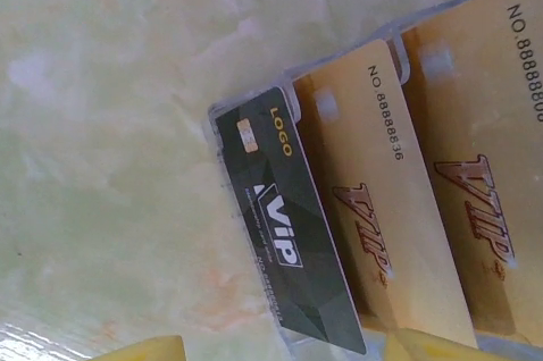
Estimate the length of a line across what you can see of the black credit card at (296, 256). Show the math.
Actual span: about 8.7 cm
Edge pixels: (245, 101), (324, 341)
Span in the image = sqrt((324 - 245)^2 + (341 - 101)^2) = 253 px
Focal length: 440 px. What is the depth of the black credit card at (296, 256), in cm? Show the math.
Depth = focal length * actual span / span in the image = 440 * 8.7 / 253 = 15.1 cm
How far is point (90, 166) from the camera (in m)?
0.174
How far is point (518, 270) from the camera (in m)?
0.106
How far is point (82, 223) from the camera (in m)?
0.176
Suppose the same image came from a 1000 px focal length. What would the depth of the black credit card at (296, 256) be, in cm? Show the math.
Depth = focal length * actual span / span in the image = 1000 * 8.7 / 253 = 34.4 cm
